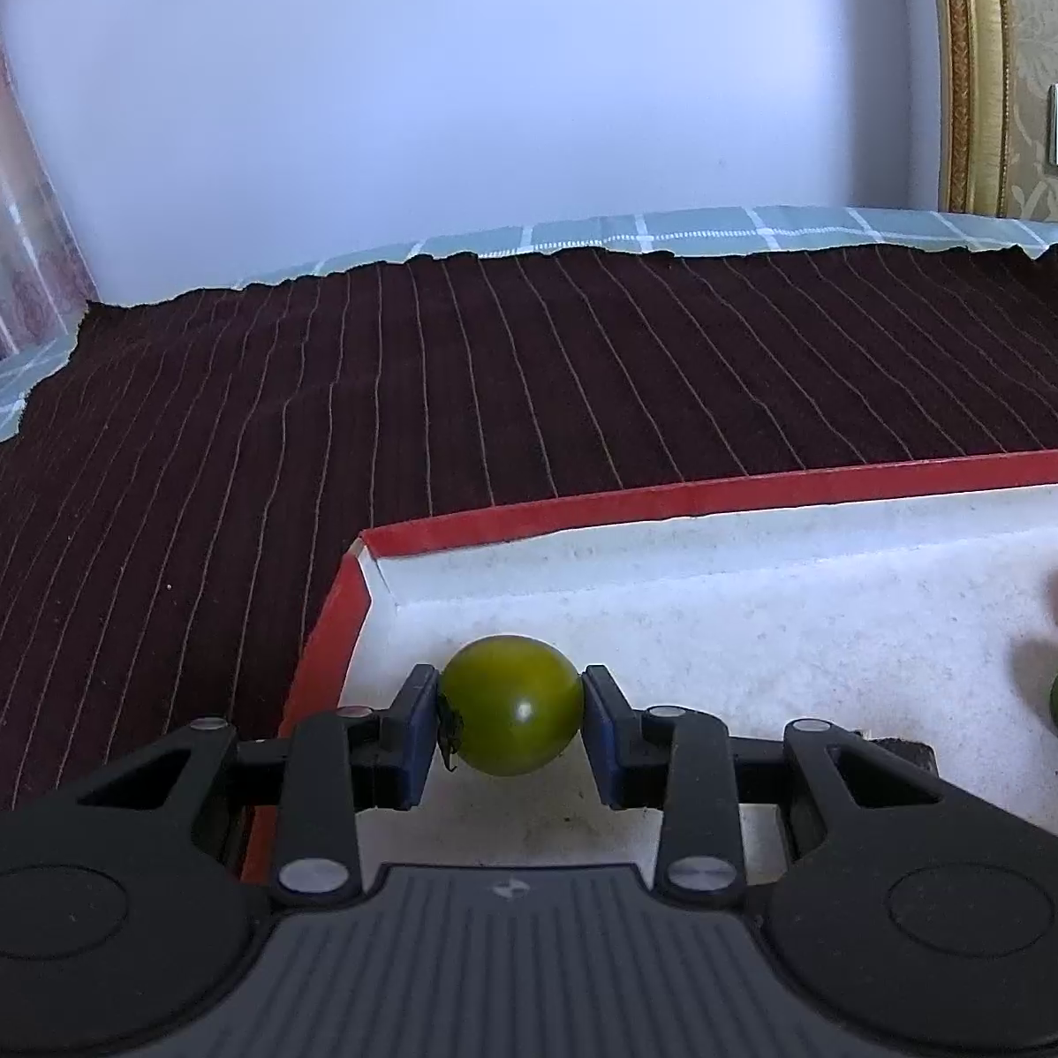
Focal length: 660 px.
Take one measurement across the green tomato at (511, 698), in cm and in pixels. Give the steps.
Real size: about 3.1 cm
Edges: (511, 635), (511, 777)
Size in the image = 777 - 635 = 142 px
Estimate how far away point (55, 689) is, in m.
0.219
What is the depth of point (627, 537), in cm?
19.8
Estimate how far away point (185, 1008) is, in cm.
4.0
